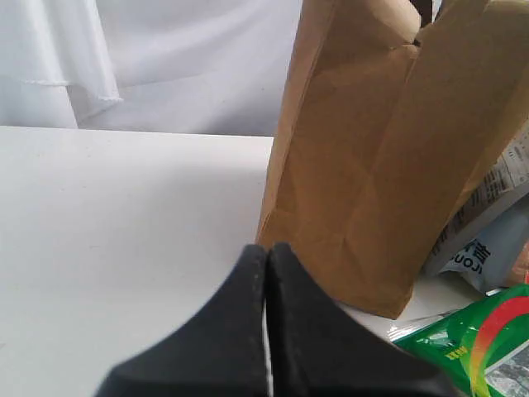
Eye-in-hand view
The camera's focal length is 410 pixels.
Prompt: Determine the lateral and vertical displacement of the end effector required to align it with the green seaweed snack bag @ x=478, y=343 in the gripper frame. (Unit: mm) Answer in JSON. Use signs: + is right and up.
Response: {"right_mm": 152, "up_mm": -140}

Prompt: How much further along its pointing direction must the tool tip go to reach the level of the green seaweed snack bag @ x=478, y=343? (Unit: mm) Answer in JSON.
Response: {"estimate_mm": 133}

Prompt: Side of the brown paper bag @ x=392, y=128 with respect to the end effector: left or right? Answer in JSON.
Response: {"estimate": "right"}

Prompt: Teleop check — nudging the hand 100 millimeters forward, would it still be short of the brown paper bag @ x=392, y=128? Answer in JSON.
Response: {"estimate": true}

